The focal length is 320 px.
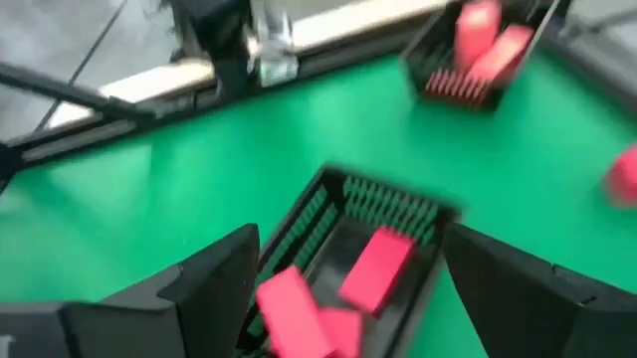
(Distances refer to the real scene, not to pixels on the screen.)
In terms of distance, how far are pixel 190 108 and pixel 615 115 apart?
1.533ft

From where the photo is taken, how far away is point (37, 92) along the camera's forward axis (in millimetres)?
385

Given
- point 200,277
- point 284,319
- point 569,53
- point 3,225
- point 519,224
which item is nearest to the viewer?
point 200,277

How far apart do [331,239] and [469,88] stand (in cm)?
19.6

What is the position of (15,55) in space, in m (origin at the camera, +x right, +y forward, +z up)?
(-3.210, 3.358, 1.319)

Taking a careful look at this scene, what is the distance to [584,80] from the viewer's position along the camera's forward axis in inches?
12.43

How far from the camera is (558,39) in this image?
338 mm

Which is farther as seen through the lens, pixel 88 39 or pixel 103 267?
pixel 88 39

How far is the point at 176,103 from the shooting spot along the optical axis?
1.459 feet

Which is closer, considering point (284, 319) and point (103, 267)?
point (284, 319)

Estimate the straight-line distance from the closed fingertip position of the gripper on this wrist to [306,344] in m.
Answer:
0.107

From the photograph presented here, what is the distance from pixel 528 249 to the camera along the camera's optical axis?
233 millimetres

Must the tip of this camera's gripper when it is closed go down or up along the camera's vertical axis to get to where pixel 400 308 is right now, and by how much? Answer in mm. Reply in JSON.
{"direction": "down", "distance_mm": 72}

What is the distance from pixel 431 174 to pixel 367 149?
70 millimetres

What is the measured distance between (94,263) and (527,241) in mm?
394

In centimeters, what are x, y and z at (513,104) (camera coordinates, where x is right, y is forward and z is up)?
(19.4, 32.2, 7.6)

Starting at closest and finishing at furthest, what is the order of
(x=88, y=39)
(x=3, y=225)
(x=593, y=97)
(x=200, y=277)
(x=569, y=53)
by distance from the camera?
(x=200, y=277)
(x=593, y=97)
(x=569, y=53)
(x=3, y=225)
(x=88, y=39)

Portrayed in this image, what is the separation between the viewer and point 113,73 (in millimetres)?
2475

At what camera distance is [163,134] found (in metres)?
0.441

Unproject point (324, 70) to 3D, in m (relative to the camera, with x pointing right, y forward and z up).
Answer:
(0.006, 0.426, 0.146)

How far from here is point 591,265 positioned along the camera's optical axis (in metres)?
0.216

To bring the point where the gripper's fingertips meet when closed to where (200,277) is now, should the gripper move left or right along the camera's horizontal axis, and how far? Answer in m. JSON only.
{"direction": "left", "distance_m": 0.035}

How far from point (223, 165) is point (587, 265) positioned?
34.0 centimetres

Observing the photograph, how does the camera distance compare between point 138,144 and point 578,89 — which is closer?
point 578,89

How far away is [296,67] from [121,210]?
27.7cm

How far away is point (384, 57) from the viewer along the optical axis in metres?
0.427

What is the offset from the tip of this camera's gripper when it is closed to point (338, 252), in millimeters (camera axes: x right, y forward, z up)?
(5, 157, -41)
